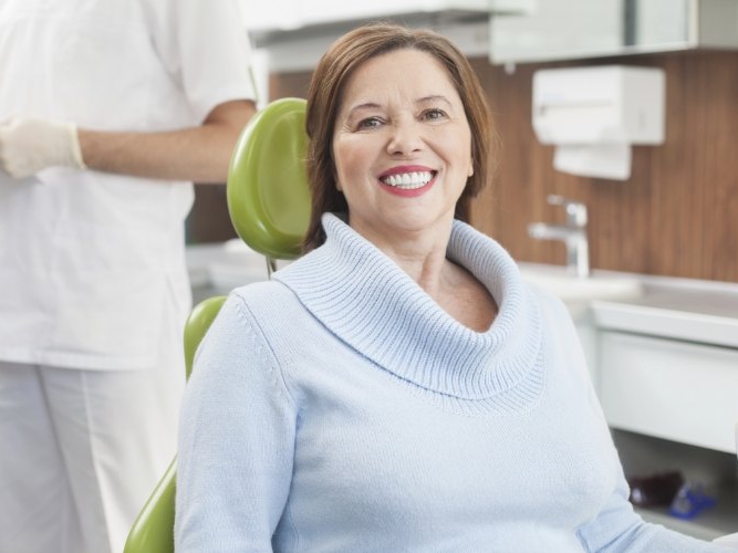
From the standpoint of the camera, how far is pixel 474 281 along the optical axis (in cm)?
148

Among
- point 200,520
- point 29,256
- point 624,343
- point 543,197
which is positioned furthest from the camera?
point 543,197

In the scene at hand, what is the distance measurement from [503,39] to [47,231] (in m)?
1.40

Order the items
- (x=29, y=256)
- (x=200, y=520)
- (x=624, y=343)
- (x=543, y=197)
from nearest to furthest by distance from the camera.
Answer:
(x=200, y=520), (x=29, y=256), (x=624, y=343), (x=543, y=197)

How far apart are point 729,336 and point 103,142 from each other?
127cm

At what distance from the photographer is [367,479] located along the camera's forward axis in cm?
116

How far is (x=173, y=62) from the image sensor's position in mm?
1939

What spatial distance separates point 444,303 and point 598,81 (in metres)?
1.52

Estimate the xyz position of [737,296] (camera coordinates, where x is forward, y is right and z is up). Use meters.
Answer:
(2.70, 0.86, -0.05)

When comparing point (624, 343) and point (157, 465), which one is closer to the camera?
point (157, 465)

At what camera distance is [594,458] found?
4.30 feet

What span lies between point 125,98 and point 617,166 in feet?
4.74

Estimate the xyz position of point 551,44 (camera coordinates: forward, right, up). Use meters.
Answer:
(2.80, 0.44, 0.56)

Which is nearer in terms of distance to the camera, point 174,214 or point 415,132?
point 415,132

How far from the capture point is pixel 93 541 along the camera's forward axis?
6.39 ft

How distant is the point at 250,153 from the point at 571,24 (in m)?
1.52

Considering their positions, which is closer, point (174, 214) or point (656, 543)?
point (656, 543)

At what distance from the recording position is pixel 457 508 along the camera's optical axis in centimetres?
118

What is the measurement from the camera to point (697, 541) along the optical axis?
4.18ft

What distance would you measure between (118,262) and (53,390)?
240 mm

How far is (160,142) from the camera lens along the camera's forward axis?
1.88 metres

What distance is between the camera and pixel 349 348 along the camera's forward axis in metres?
1.24

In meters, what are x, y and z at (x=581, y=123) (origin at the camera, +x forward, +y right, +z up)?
(2.84, 0.52, 0.38)
